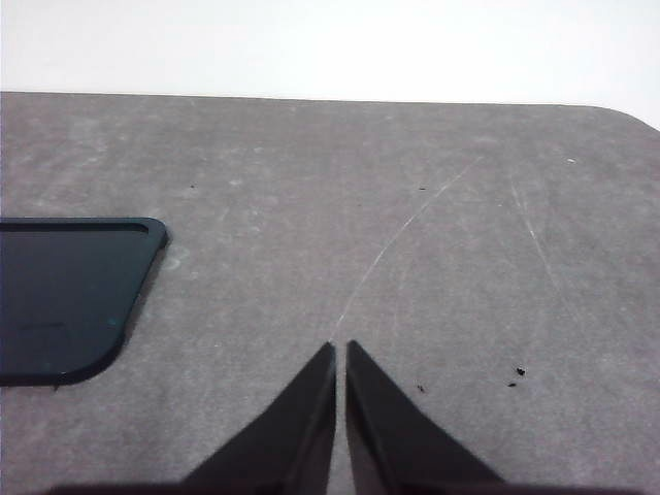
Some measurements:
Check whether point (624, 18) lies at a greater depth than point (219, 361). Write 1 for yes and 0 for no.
1
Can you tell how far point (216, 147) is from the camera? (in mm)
Roughly 518 millimeters from the viewpoint.
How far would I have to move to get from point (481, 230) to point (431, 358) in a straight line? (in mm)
I get 161 millimeters.
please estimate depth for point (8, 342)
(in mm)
265 millimeters or so.
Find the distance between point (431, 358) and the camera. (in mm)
Roughly 275 millimeters from the viewpoint.
